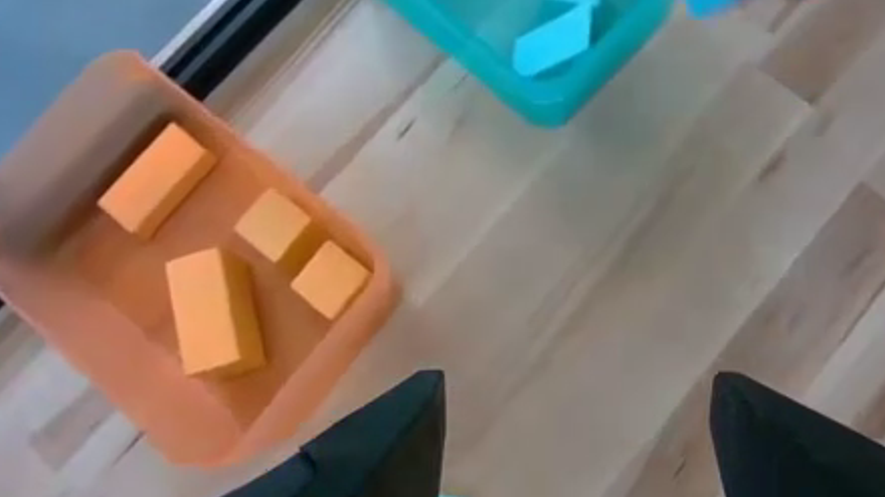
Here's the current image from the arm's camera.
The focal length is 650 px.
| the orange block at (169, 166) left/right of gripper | left |
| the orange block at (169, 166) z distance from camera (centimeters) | 35.4 |
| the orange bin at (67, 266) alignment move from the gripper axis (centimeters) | 26.8 left; 5.4 down |
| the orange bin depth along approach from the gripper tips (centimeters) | 24.5 |
